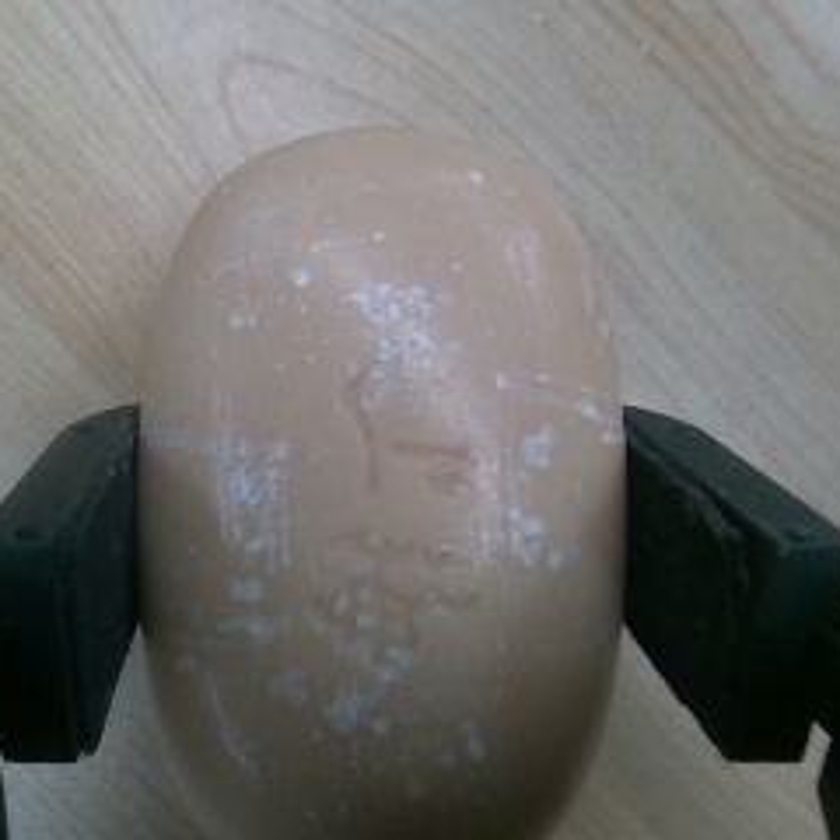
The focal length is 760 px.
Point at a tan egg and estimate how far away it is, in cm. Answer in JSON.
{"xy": [383, 432], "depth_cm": 6.9}
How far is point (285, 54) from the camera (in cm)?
11.3
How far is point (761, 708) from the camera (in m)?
0.07
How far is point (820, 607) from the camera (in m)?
0.07
